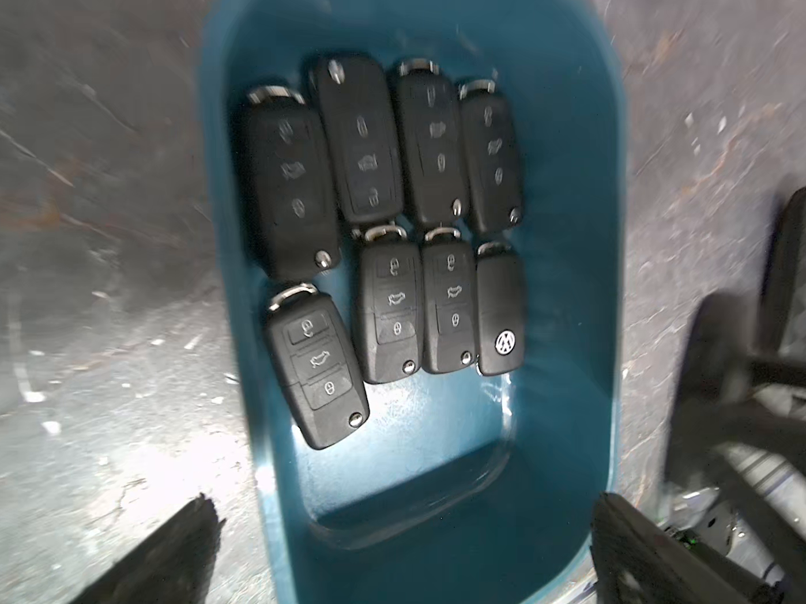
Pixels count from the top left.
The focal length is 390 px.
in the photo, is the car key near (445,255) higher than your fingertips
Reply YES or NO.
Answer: YES
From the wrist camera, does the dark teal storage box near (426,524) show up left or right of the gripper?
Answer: right
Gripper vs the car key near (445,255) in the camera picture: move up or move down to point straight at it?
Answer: up
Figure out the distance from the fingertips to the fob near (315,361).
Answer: 8.5 cm
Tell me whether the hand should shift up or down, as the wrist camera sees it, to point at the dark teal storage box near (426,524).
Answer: down
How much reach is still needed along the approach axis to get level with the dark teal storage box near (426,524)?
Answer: 7.7 cm
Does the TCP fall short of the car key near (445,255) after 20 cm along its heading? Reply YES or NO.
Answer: NO
